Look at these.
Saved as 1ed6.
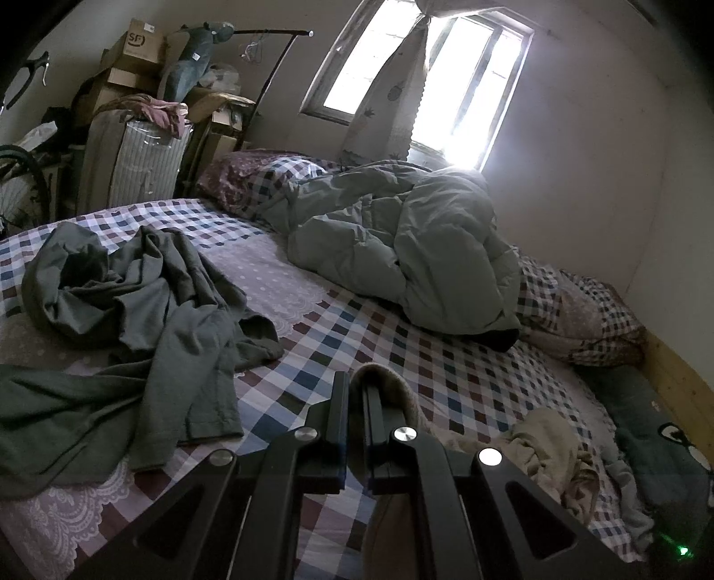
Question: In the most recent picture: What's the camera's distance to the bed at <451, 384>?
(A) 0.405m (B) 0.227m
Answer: A

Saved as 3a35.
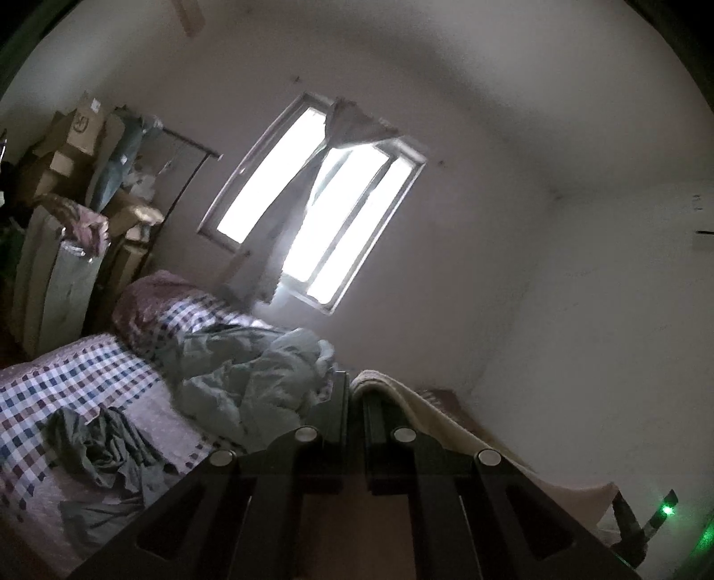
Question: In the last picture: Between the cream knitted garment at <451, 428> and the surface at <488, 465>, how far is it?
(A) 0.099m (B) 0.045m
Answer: B

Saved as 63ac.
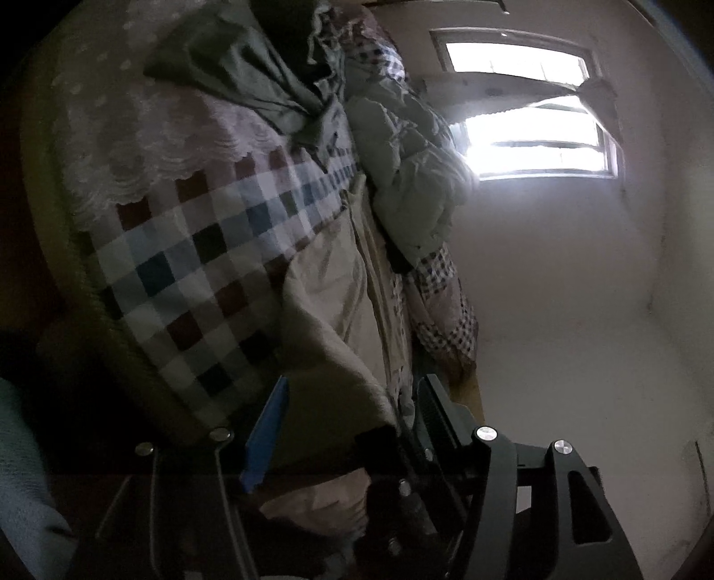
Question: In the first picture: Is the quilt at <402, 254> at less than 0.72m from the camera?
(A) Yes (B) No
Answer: A

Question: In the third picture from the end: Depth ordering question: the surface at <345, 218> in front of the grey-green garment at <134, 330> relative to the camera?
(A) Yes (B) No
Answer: B

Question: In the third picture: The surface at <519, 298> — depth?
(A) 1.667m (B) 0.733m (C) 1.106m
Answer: A

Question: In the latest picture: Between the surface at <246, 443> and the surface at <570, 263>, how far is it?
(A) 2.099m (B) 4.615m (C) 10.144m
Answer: A

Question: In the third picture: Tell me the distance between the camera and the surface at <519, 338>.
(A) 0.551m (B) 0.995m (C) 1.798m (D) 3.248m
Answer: C

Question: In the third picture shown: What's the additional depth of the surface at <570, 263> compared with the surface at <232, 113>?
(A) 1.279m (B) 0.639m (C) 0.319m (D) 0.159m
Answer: A

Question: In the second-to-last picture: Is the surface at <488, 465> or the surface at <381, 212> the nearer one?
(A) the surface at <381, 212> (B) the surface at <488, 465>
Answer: B

